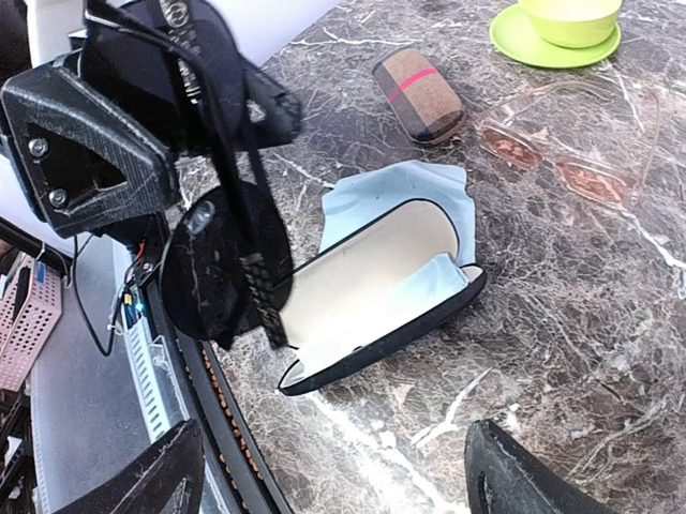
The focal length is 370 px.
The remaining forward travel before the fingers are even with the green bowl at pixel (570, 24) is 0.255 meters.
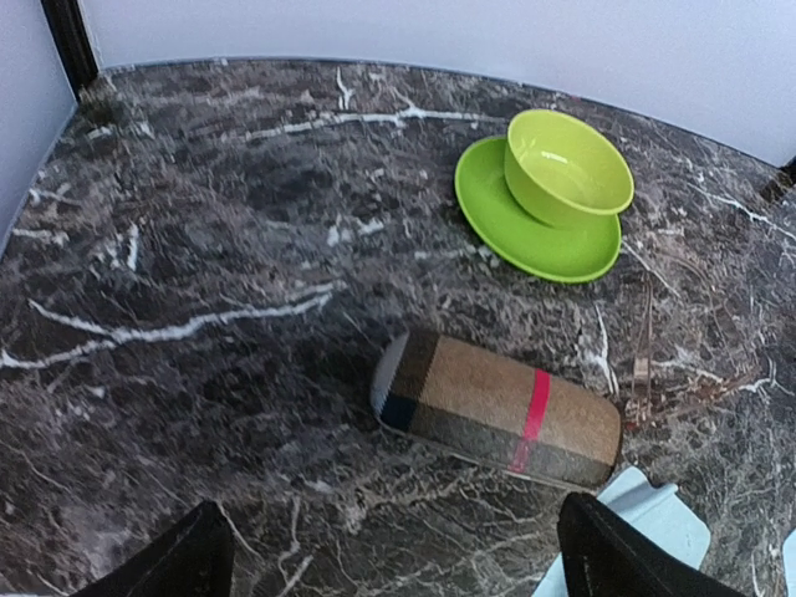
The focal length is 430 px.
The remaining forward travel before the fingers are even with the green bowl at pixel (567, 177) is 0.301 meters.
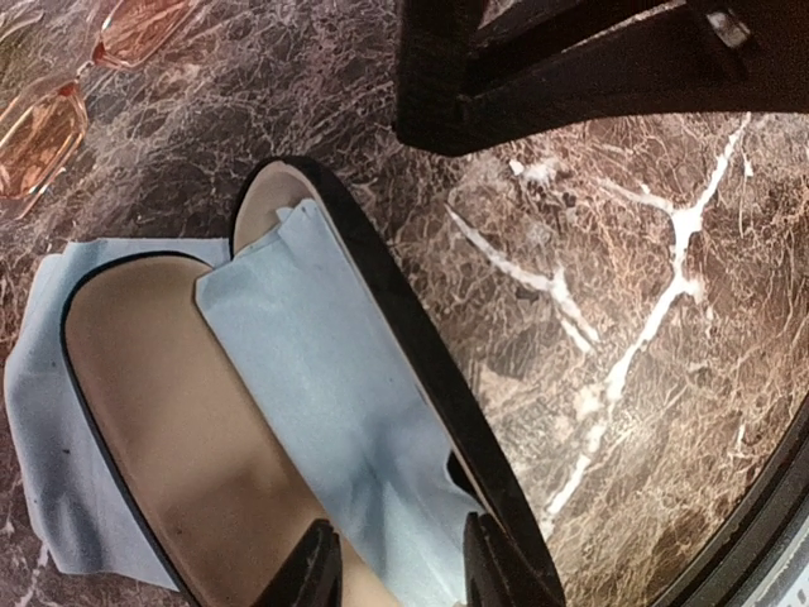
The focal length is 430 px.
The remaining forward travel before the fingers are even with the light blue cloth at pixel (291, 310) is 0.055 meters.
